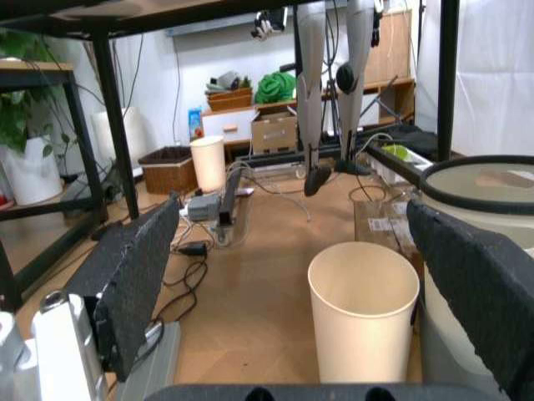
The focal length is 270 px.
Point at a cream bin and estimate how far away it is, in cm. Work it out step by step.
Location: (364, 321)
Edges: (312, 312), (412, 312)
Apparent span = 412 - 312 = 100 px
Real span ≈ 19.6 cm
Distance from the camera = focal length · real span / apparent span = 270 · 19.6 / 100 = 52.9 cm
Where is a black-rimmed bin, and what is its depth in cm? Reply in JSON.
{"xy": [483, 189], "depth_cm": 50.5}
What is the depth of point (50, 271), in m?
1.352
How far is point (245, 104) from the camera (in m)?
2.330
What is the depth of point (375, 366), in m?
0.532
